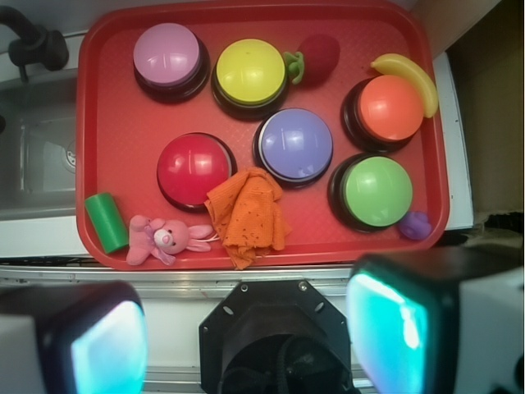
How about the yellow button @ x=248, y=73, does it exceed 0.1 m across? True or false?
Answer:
False.
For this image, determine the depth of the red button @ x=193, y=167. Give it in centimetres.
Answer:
27.2 cm.
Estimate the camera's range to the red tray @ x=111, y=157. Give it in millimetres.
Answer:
303 mm.
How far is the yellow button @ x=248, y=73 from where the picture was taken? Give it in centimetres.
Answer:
27.4 cm.
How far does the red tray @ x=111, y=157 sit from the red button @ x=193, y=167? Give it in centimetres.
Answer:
10.7 cm.
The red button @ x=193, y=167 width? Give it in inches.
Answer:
3.2 in.
